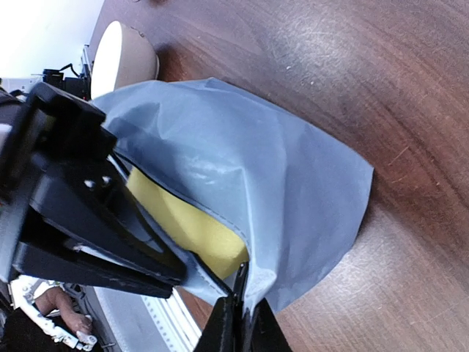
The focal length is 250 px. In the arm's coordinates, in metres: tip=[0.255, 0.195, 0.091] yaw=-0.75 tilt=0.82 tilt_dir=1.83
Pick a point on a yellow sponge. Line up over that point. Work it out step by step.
Yellow sponge: at (193, 229)
Spot straight below the gripper: (324, 254)
Offset right in the picture ≈ -0.036 m
Offset up in the picture ≈ 0.027 m
Picture right, in the arm's axes = (cos(yaw), sin(yaw)) = (cos(-0.75), sin(-0.75)) = (0.732, -0.682)
Picture up, in the arm's axes = (-sin(yaw), cos(yaw)) = (0.682, 0.732)
Move = offset right · picture right + offset up · picture up = -0.036 · (0.732, -0.682) + 0.027 · (0.682, 0.732) = (-0.008, 0.044) m
Goal = tip + move = (0.255, 0.195) + (-0.008, 0.044) = (0.247, 0.239) m
Distance to move = √((-0.008)² + 0.044²) = 0.045 m
Already lined up (within 0.02 m)? 0.045 ≥ 0.02, so no
